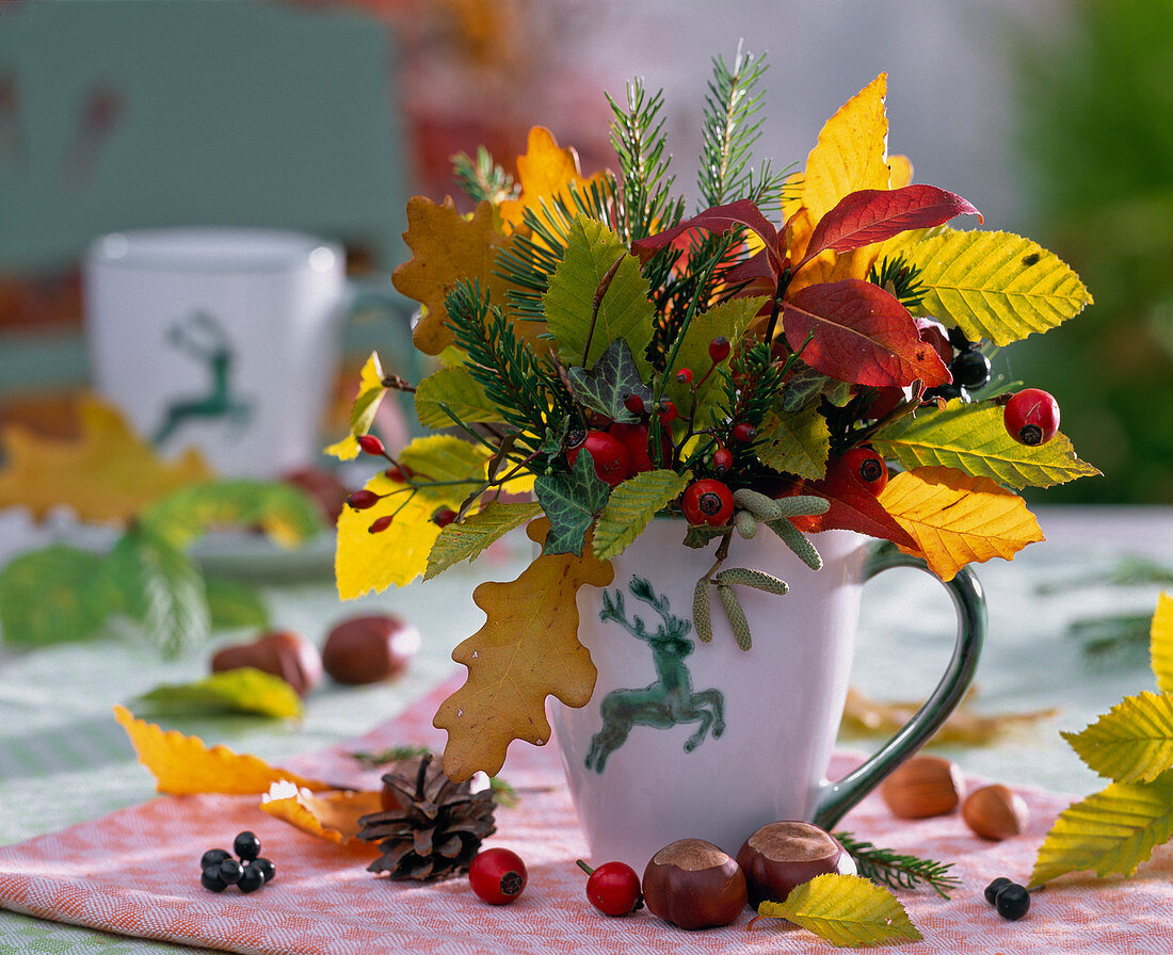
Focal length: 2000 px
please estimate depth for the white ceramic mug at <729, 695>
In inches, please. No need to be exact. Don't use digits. Nineteen inches.
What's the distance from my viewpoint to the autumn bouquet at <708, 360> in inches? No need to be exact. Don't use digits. Nineteen inches.
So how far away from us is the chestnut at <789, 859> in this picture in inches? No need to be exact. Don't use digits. Nineteen inches.
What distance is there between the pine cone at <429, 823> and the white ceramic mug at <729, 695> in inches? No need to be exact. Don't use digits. Three inches.
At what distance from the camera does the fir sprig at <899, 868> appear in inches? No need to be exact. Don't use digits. Twenty inches.
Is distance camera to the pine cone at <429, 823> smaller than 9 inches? Nope.
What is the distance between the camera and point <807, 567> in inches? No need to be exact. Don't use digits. Nineteen inches.
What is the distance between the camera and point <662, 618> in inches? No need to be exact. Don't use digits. Nineteen inches.
